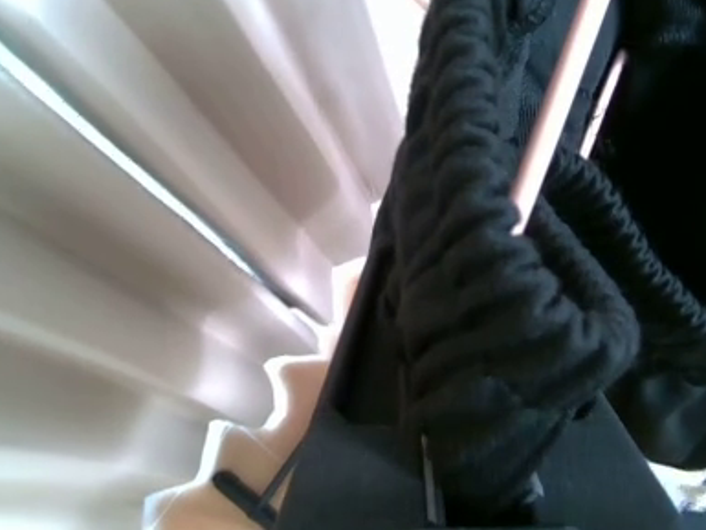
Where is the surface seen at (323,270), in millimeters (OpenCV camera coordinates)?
(-61, 13, 1306)

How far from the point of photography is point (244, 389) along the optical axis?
4.007 ft

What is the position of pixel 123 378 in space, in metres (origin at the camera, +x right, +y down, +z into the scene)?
(-0.328, 0.164, 0.886)

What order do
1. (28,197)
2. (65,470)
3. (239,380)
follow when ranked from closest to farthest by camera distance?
(28,197) < (65,470) < (239,380)

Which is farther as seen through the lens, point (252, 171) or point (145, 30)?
point (252, 171)

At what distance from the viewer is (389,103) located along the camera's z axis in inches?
42.94

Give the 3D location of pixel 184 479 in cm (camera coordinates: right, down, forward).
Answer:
(-35.6, 45.6, 129.5)

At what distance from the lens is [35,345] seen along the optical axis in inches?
29.18

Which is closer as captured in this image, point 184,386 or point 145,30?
point 145,30

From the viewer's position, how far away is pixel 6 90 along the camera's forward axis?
55.7 centimetres

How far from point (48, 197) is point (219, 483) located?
83.8 centimetres

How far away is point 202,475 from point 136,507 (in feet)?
0.474

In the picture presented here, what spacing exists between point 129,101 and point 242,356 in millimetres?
677

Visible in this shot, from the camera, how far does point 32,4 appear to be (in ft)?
1.727

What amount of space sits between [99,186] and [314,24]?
0.398 metres

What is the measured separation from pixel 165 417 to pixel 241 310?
27.0 centimetres

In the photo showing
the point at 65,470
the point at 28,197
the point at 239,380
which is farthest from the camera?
the point at 239,380

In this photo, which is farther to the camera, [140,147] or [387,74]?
[387,74]

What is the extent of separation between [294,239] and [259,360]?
0.310m

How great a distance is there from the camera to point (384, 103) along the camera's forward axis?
1.090 meters

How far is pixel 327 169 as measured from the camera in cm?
104.9

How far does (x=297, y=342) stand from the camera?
1.248 meters

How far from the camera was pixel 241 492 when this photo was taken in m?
1.300
